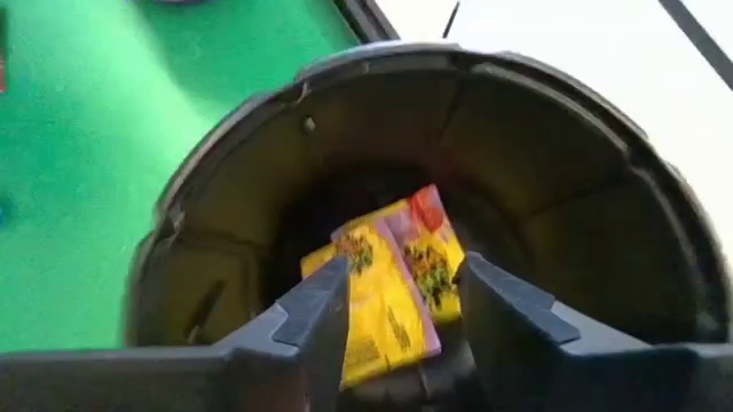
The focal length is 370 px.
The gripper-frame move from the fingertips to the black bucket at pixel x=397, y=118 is 0 cm to the left, 4 cm up and 7 cm forward.
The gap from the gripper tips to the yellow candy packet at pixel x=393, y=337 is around 11 cm.
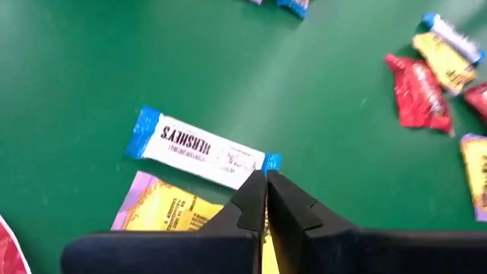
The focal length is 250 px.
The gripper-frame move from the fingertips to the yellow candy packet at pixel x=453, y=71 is 22 cm to the right, 3 cm up and 19 cm forward.
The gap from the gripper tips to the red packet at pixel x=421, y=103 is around 21 cm.
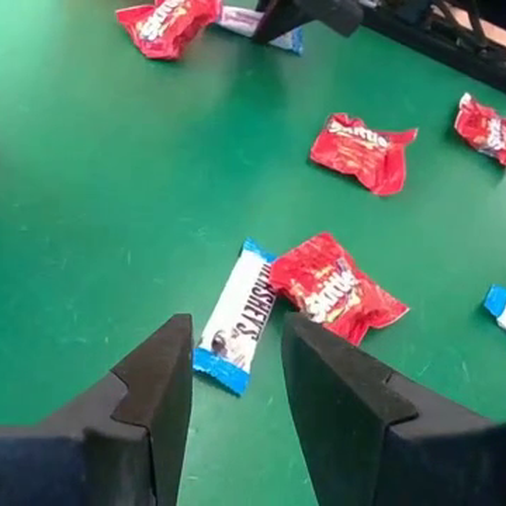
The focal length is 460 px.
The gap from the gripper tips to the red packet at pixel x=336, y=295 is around 17 cm.
